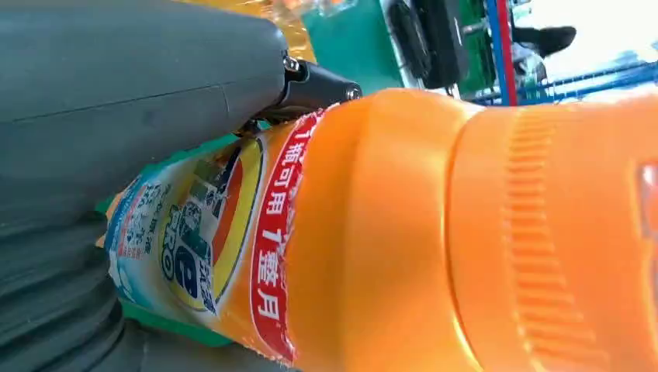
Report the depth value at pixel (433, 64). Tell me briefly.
Around 81.9 cm.

